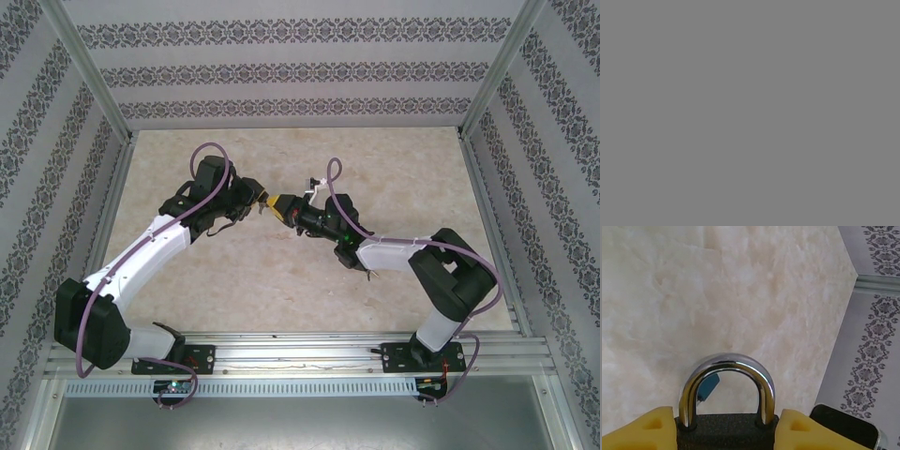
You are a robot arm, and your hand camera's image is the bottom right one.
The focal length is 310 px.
the point at (756, 322) camera range	0.476 m
estimated depth of the point at (829, 320)	0.716 m
estimated depth of the point at (827, 376)	0.827 m
how much farther the point at (871, 237) is than the point at (617, 349)	0.405 m
